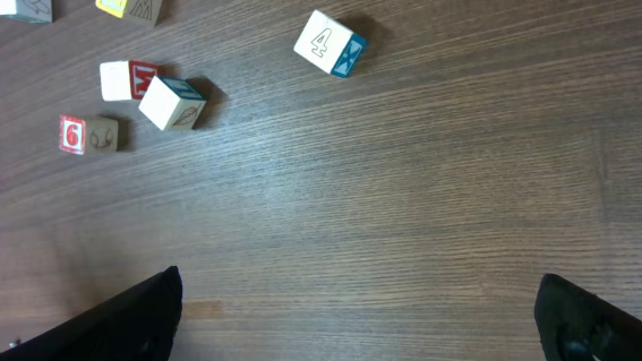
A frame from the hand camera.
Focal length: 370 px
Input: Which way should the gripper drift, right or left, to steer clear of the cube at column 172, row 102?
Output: right
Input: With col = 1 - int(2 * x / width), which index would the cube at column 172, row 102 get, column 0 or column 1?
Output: column 1
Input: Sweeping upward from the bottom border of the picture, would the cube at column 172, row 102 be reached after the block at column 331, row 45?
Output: no
